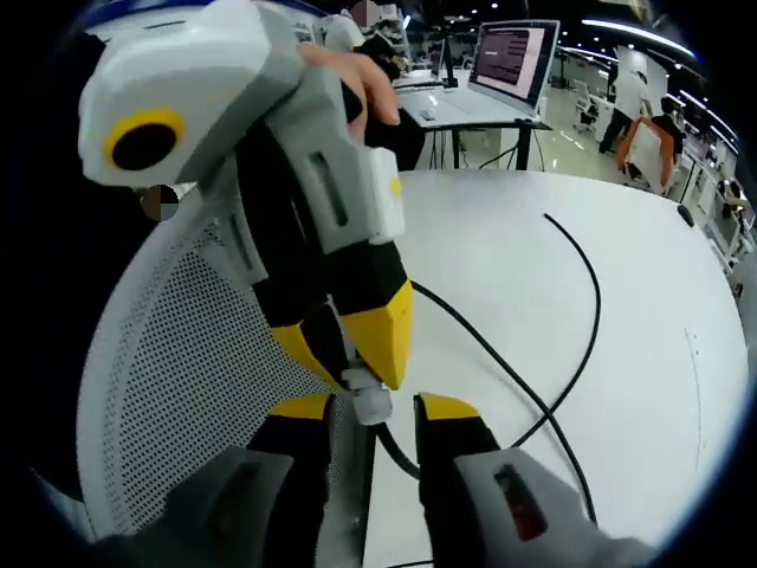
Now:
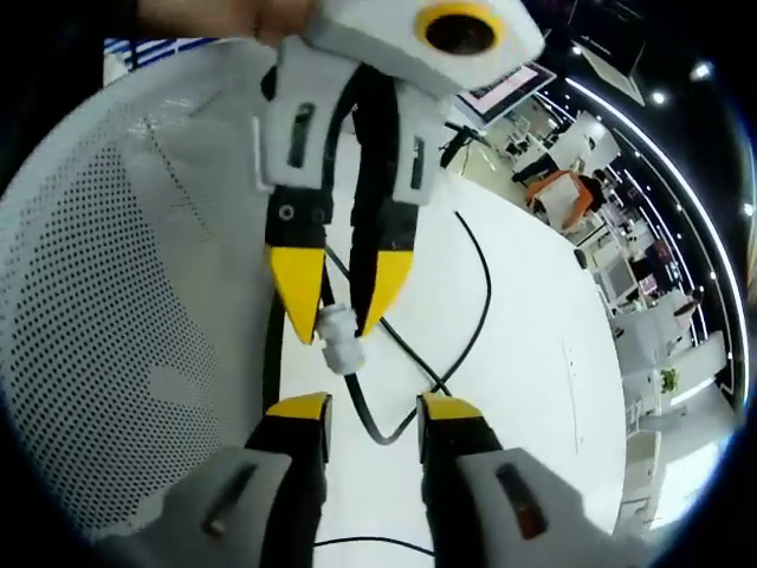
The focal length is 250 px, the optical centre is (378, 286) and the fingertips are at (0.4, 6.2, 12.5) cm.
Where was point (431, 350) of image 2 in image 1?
[540, 378]
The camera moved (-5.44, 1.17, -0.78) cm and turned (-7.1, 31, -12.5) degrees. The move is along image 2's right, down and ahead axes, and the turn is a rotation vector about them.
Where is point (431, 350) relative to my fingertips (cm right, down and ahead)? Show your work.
Match in image 1: (540, 378)
Lens distortion: too large to triangulate
Estimated depth ~ 29.8 cm
Right of the camera ~ 6.5 cm
Down from the camera ~ 8.0 cm
From the fingertips = (right, down, depth) - fingertips = (6.5, 8.0, 29.8) - (0.4, 6.2, 12.5) = (6.1, 1.8, 17.3) cm
Would the fingertips close on that exact spot? no
